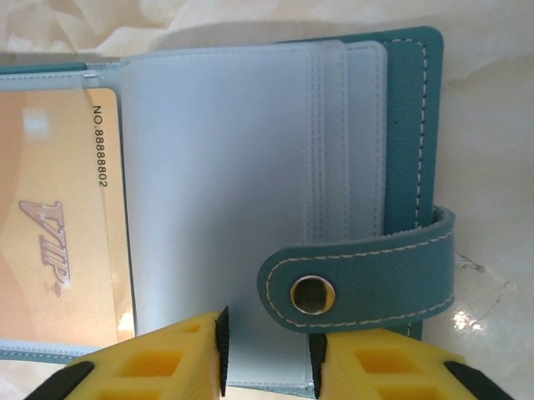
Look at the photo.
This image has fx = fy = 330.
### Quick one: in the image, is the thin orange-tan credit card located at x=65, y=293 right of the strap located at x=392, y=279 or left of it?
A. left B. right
A.

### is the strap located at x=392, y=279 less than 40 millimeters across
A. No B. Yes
B.

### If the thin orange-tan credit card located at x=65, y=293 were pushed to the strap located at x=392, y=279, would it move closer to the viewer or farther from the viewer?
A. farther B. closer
B.

